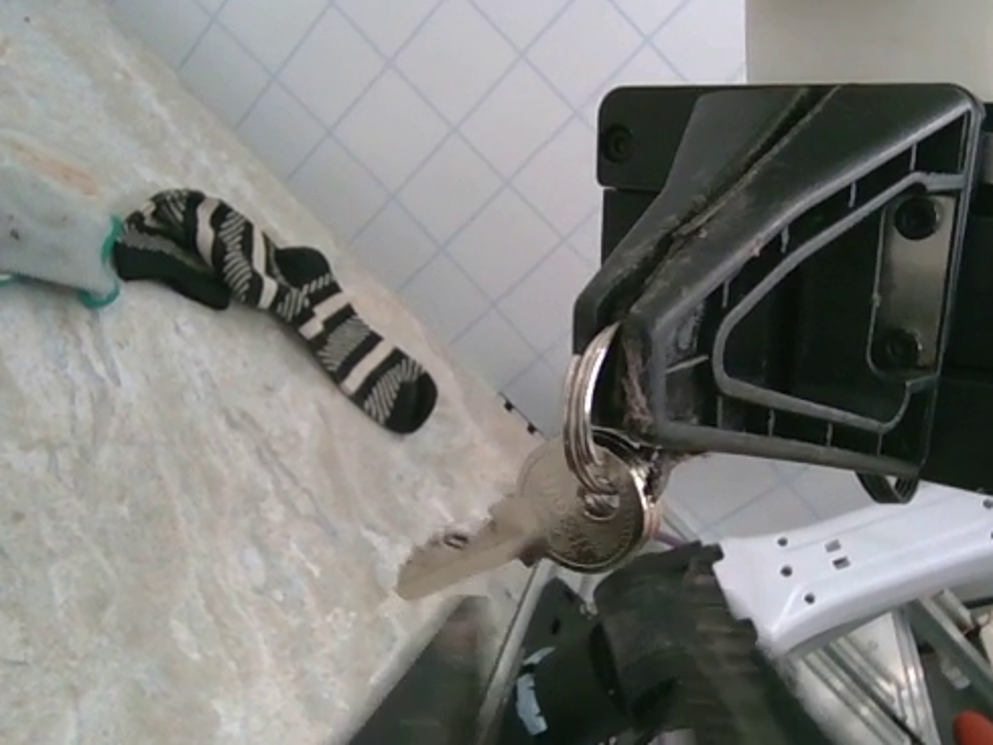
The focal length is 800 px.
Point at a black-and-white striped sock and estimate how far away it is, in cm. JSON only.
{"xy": [289, 285], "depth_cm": 54.6}
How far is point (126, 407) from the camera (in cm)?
41.7
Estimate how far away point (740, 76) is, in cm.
63.2
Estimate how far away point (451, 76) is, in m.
0.676
